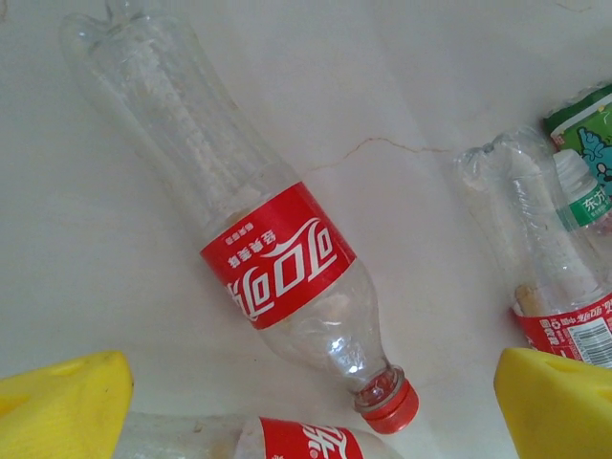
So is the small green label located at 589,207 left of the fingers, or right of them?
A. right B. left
A

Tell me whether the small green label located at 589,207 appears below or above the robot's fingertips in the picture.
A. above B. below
A

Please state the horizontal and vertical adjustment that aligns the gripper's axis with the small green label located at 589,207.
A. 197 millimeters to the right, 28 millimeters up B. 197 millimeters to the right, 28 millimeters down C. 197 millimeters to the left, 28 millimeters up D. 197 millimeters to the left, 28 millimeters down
B

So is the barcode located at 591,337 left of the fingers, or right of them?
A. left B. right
B

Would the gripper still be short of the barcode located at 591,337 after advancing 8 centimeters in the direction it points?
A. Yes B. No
A

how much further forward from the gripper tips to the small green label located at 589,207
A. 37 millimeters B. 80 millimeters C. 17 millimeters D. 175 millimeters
D

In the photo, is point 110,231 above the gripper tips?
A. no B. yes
B

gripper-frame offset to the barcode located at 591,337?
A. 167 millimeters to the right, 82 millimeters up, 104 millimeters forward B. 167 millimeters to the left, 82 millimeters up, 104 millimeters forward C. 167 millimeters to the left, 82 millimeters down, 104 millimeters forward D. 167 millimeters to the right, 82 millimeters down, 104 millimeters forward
D

